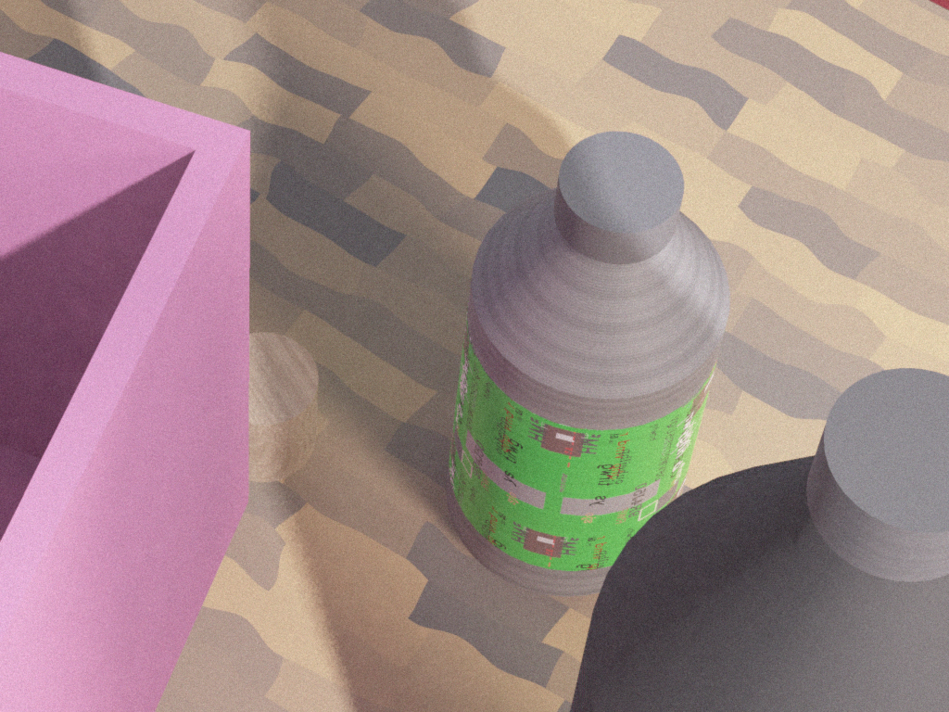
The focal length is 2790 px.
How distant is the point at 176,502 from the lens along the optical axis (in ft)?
2.249

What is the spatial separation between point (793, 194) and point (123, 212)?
10.24 inches

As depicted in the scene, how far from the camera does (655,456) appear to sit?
715 mm

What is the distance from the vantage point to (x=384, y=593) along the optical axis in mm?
766

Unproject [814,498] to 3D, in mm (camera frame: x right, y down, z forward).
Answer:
(54, 23, 443)

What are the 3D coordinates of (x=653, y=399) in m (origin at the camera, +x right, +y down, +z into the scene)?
(0.044, 0.011, 0.688)

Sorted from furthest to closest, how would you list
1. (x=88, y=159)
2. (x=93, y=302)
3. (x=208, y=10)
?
(x=208, y=10) → (x=93, y=302) → (x=88, y=159)

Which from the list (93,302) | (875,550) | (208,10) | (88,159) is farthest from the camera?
(208,10)

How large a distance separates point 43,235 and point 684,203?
235 millimetres

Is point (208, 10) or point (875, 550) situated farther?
point (208, 10)

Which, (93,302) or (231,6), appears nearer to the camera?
(93,302)

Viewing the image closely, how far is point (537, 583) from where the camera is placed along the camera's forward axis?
76.5cm

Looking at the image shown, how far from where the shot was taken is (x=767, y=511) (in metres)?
0.465

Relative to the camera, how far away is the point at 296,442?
2.530 feet

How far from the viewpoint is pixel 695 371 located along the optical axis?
0.690 meters

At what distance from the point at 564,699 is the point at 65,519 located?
21.1cm

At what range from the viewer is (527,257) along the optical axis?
682 millimetres

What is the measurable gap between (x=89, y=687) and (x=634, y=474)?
0.502 ft

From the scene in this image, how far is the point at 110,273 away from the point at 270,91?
0.183 meters

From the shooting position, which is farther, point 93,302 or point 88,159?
point 93,302

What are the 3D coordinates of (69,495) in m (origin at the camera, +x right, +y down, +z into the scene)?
(-0.084, 0.029, 0.582)

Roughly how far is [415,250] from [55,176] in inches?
7.38

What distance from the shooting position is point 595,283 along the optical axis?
671mm
